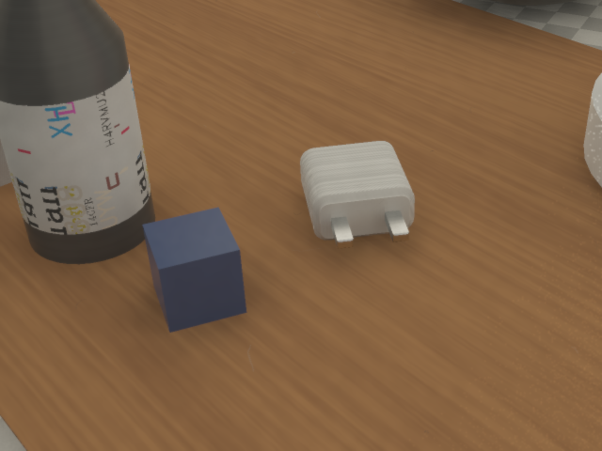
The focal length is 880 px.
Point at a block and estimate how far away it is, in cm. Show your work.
Location: (195, 269)
Opposite edges: (184, 215), (209, 322)
Apparent size = √((209 - 184)² + (322 - 215)²) = 110 px
Physical size ≈ 4.1 cm
Distance = focal length · physical size / apparent size = 880 · 4.1 / 110 = 32.8 cm
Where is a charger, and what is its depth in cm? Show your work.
Location: (356, 192)
Opposite edges: (306, 200), (410, 188)
Apparent size = √((410 - 306)² + (200 - 188)²) = 105 px
Physical size ≈ 4.2 cm
Distance = focal length · physical size / apparent size = 880 · 4.2 / 105 = 35.2 cm
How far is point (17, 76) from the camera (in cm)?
30.9
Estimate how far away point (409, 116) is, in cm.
44.5
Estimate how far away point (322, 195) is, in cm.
34.9
